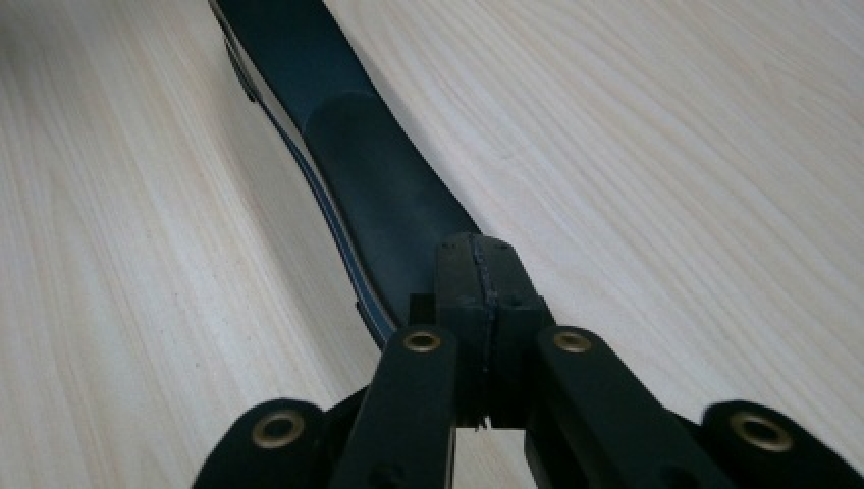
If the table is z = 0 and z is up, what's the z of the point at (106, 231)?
0.0 centimeters.

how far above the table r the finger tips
9.0 centimeters.

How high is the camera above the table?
19.8 centimeters.

